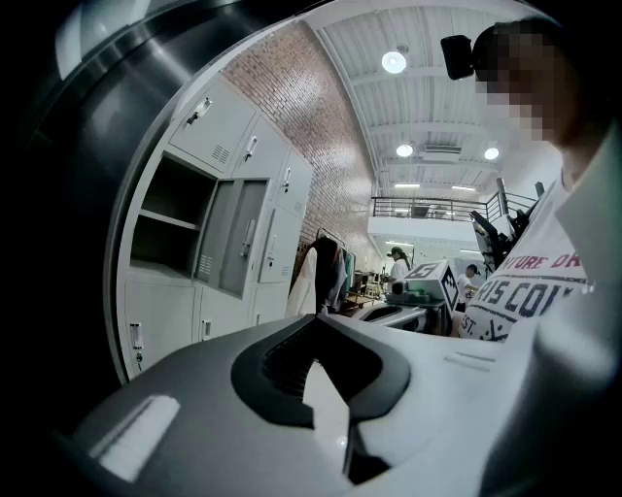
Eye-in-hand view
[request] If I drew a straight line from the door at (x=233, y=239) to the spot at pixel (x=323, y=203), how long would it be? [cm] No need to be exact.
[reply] 196
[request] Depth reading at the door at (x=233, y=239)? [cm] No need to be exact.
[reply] 46
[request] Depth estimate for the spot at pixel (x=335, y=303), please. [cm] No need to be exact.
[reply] 179
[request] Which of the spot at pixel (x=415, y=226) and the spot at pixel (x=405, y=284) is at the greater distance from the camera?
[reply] spot at pixel (x=415, y=226)
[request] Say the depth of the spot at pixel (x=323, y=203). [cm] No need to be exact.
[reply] 225
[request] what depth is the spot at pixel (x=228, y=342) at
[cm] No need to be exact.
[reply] 6
